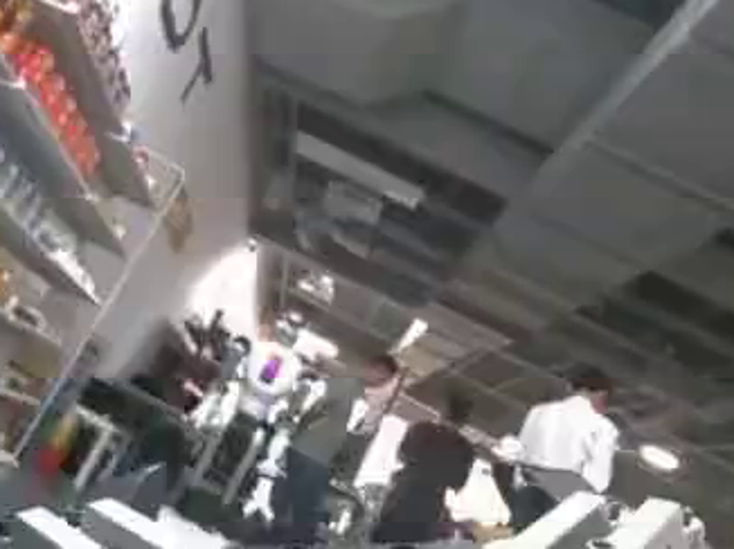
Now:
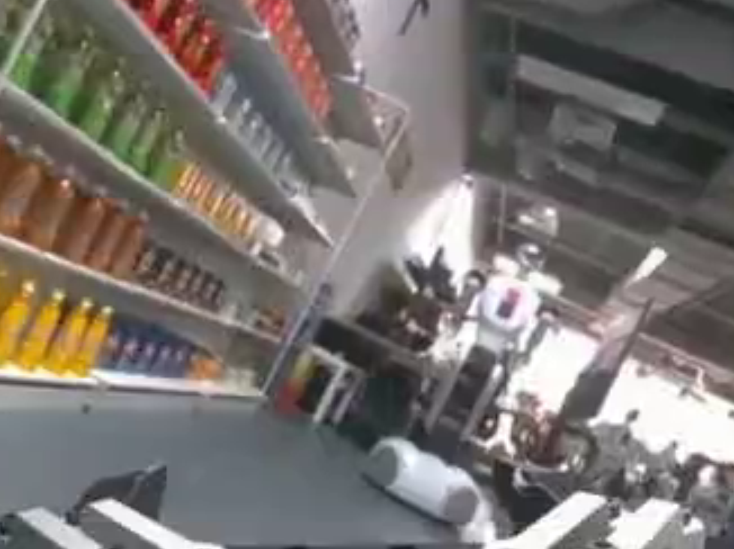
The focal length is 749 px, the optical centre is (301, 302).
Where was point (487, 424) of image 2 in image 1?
[250, 487]
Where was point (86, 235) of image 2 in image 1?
out of view
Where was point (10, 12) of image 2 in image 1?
out of view
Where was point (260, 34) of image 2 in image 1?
[13, 83]
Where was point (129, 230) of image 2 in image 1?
out of view
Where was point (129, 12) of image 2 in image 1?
out of view
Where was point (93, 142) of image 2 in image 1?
out of view
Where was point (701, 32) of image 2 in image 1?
[452, 129]
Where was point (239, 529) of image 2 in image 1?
out of view
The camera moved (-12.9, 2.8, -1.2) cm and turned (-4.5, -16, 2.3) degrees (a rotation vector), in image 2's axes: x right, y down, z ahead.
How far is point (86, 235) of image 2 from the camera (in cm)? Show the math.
Same point in image 1: out of view, so can't triangulate
Depth ≈ 209.3 cm
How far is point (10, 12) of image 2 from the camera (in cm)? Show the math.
Same point in image 1: out of view, so can't triangulate
Depth ≈ 153.5 cm
